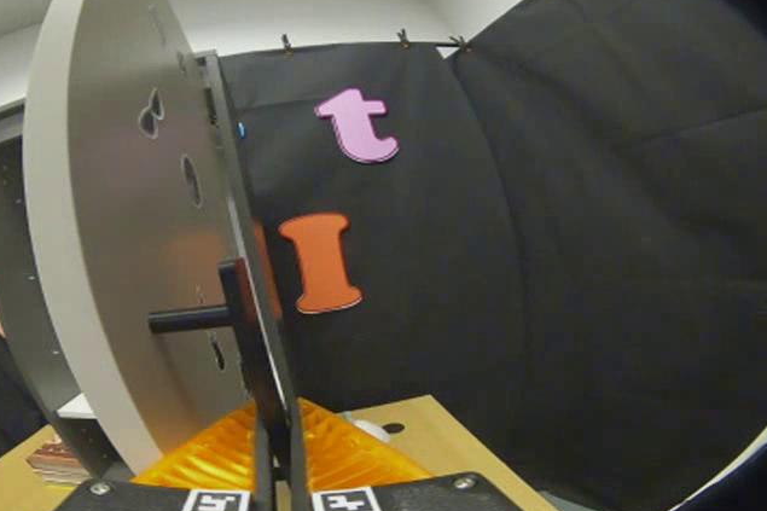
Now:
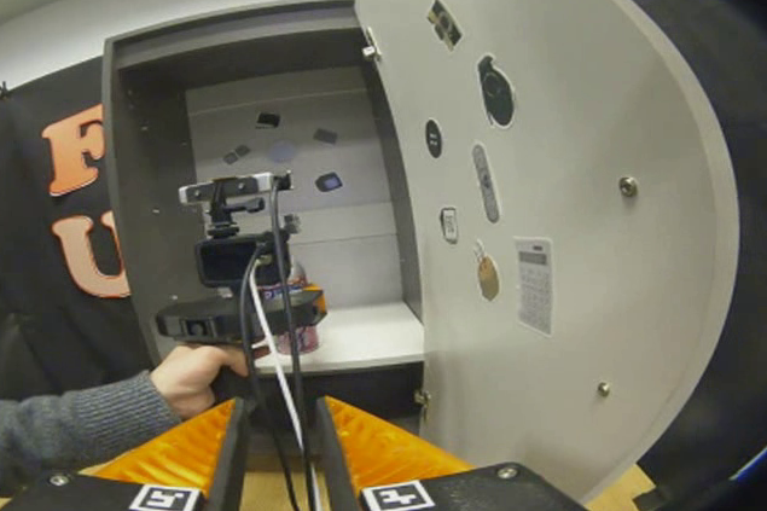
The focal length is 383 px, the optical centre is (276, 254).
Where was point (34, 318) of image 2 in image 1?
out of view
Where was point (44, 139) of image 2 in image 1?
out of view
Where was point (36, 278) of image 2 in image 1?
out of view
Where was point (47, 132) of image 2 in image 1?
out of view
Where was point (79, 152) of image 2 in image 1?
out of view
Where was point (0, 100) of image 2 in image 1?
out of view
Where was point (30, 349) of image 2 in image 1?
out of view
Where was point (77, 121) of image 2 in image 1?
out of view
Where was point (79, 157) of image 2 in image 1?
out of view
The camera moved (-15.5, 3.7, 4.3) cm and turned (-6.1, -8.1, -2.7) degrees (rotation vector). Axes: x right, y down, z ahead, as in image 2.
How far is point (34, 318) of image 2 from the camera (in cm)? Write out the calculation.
Same point in image 1: out of view, so can't triangulate
Depth ≈ 109.2 cm
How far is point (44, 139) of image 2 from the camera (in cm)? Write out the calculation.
Same point in image 1: out of view, so can't triangulate
Depth ≈ 103.1 cm
